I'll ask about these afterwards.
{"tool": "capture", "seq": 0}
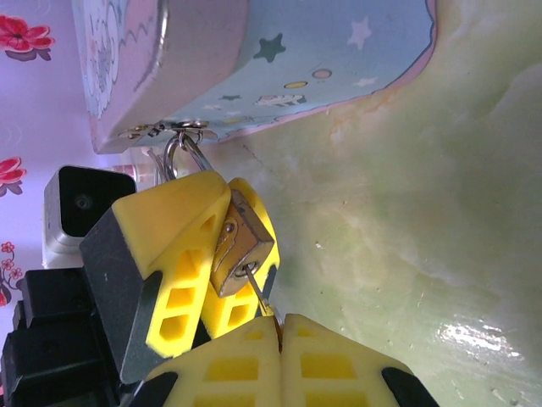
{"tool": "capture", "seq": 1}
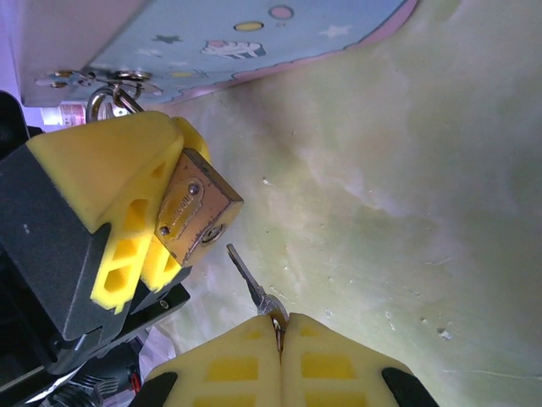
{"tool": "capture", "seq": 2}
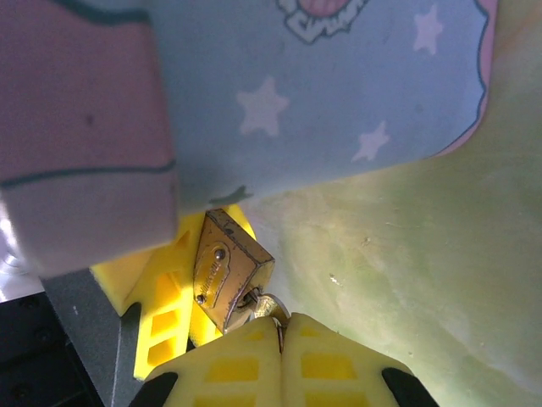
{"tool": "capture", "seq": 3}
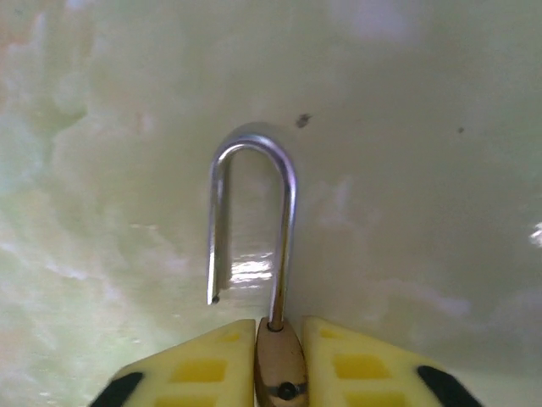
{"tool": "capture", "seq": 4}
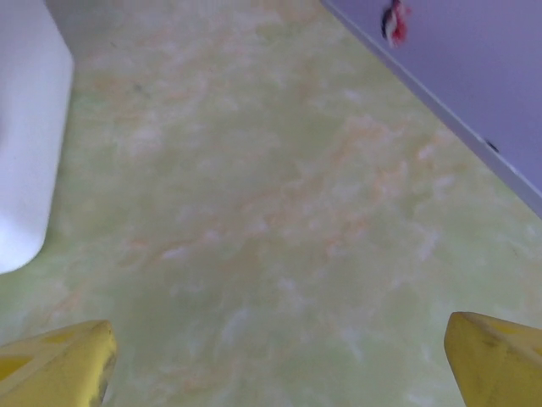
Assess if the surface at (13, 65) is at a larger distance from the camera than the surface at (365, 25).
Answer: Nope.
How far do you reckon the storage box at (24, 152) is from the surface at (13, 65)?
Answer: Close to 0.049 m.
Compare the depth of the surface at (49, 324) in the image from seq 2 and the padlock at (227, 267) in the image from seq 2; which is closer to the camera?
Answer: The padlock at (227, 267) in the image from seq 2 is closer to the camera.
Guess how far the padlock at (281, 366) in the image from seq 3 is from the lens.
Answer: The camera is 0.080 m from the padlock at (281, 366) in the image from seq 3.
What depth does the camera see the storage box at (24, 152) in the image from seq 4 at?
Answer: That's 0.178 m.
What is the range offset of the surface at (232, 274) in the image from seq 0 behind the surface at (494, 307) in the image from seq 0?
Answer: About 0.025 m.
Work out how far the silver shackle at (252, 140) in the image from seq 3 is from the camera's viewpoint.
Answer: Somewhere near 0.082 m.
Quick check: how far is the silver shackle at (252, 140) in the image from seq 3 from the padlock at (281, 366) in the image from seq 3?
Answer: Roughly 0.056 m.
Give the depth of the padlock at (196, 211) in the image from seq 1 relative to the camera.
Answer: Roughly 0.101 m.
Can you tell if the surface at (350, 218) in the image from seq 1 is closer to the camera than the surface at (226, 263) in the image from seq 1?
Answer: Yep.
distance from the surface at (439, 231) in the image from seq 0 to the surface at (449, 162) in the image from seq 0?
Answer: My estimate is 0.020 m.
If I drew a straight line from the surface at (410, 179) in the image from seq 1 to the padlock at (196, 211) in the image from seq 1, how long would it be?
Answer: About 0.061 m apart.
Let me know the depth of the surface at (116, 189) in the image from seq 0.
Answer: It's 0.186 m away.
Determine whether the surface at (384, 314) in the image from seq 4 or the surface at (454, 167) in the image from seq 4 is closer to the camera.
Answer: The surface at (384, 314) in the image from seq 4, I think.
